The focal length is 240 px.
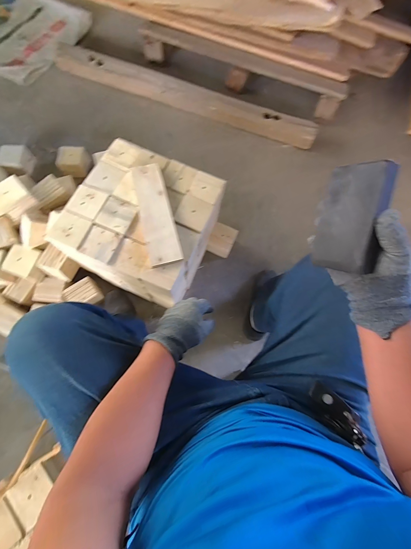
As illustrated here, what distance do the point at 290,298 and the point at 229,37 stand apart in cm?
114.8

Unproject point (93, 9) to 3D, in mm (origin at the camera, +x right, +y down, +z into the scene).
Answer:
(-573, -1349, 1249)

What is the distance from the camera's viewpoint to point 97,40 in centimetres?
121.1

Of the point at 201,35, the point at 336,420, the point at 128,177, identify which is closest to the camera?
the point at 336,420

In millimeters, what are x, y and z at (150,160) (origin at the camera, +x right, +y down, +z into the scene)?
(-160, -334, 716)

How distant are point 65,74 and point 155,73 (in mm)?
420

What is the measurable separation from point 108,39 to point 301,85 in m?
0.965

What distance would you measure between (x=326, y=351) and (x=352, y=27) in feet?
3.679

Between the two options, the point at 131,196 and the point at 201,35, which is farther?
the point at 201,35

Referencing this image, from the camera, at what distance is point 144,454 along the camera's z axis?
0.320m

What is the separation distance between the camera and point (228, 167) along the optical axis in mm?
1032

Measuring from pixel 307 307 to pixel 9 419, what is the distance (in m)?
0.949

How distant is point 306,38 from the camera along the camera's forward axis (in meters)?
0.910

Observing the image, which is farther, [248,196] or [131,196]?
[248,196]

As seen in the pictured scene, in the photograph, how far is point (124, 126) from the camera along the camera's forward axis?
114.1 cm

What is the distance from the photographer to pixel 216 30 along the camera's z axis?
1.011 m

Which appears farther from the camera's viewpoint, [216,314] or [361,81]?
[361,81]

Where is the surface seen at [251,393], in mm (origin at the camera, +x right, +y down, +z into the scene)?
(73, 187, 385)

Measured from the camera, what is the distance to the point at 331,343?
16.52 inches

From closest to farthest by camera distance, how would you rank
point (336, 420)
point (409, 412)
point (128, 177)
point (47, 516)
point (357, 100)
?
point (47, 516) < point (409, 412) < point (336, 420) < point (128, 177) < point (357, 100)

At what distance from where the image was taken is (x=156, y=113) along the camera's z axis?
113.0cm

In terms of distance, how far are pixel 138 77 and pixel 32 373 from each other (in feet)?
4.324

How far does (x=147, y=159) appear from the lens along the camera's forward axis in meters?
0.715
